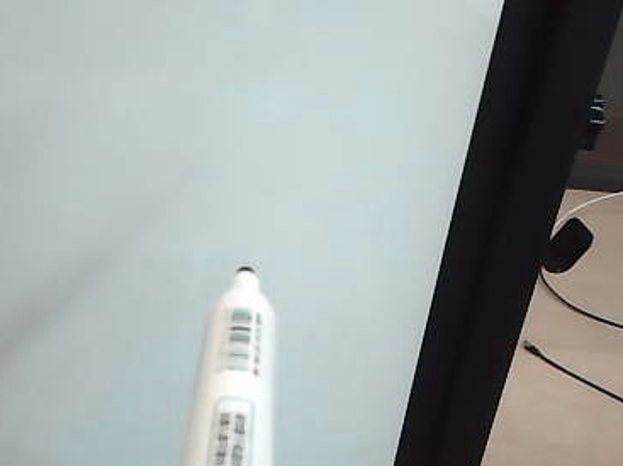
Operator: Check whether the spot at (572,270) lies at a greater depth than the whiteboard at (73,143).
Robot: yes
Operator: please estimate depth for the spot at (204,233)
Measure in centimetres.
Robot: 31.3 centimeters
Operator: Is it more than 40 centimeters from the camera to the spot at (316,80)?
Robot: no
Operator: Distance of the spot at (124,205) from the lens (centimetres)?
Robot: 30.5 centimeters
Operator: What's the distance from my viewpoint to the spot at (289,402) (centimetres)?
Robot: 35.8 centimeters
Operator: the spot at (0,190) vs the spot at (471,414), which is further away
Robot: the spot at (471,414)
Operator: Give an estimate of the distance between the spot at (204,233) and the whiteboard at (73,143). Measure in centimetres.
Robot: 6.2 centimeters
